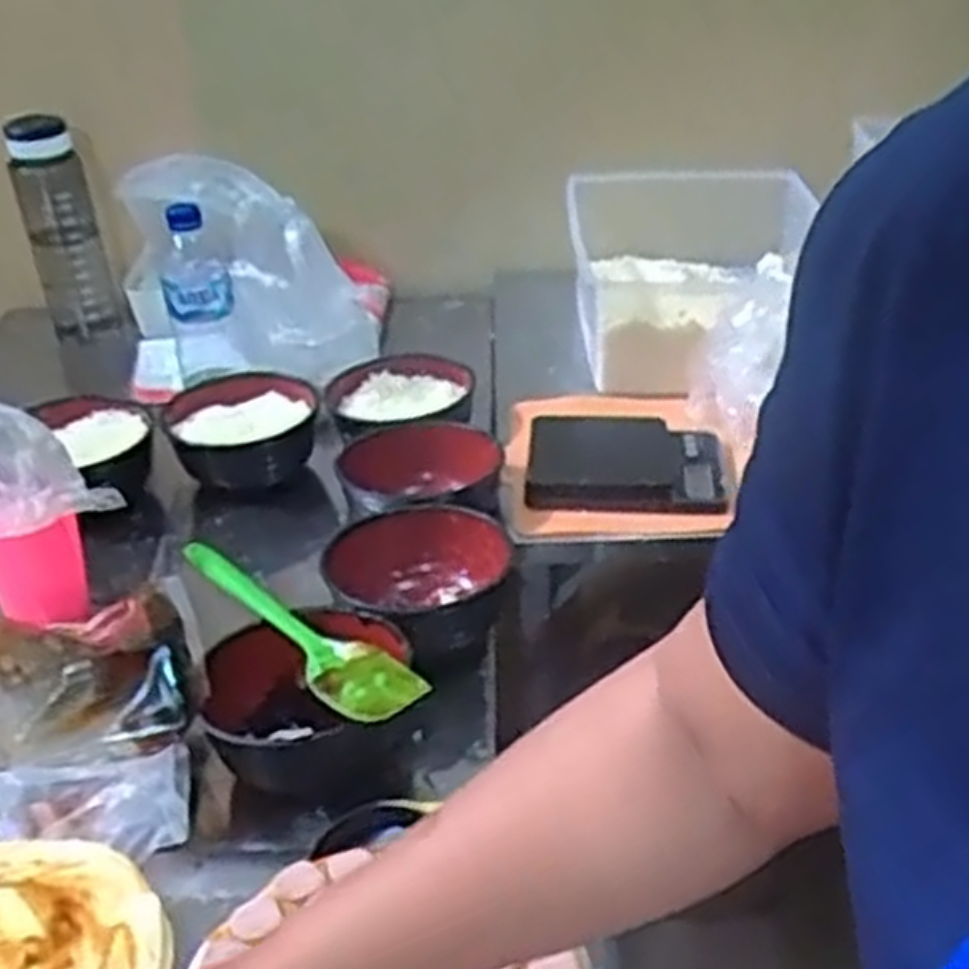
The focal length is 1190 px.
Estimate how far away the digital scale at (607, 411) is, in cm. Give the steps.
Edge pixels: (504, 495), (731, 495)
Real size ≈ 21.0 cm
Size in the image = 731 − 504 = 227 px
Distance from the camera = focal length × real size / size in the image = 1190 × 21.0 / 227 = 110.1 cm
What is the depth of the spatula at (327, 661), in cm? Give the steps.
Edge pixels: (182, 547), (427, 694)
Real size ≈ 19.6 cm
Size in the image = √((427 − 182)² + (694 − 547)²) = 286 px
Distance from the camera = focal length × real size / size in the image = 1190 × 19.6 / 286 = 81.6 cm
